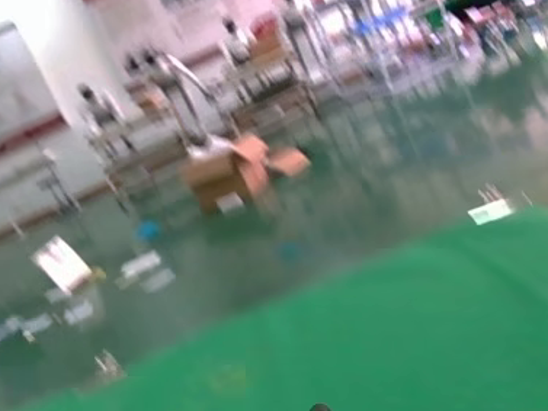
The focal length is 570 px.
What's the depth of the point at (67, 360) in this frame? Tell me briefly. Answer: Its depth is about 2.99 m.
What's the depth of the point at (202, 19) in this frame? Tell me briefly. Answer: Its depth is about 7.23 m.
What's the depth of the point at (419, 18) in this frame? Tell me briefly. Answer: Its depth is about 6.68 m.
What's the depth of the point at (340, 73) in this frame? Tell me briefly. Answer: Its depth is about 6.89 m.
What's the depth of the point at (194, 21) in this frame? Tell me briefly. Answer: Its depth is about 7.24 m.
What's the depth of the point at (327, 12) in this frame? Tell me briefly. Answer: Its depth is about 6.79 m.
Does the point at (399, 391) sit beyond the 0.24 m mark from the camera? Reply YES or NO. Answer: YES
